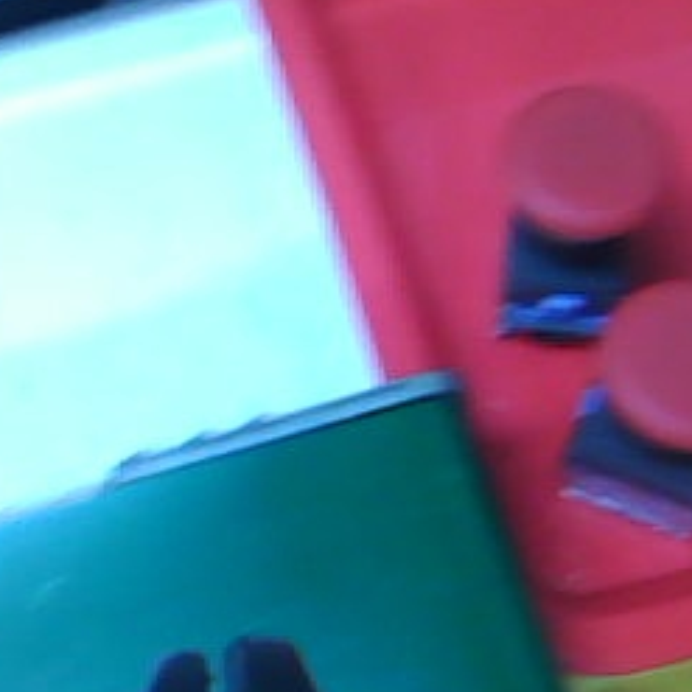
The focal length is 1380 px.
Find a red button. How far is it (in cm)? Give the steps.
Location: (690, 368)
Endpoints: (690, 284), (690, 449)
Size in the image = 449 - 284 = 165 px
True size ≈ 3.5 cm
Distance from the camera = focal length × true size / size in the image = 1380 × 3.5 / 165 = 29.3 cm
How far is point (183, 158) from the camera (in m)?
0.409
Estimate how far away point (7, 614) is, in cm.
29.2
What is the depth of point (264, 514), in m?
0.294
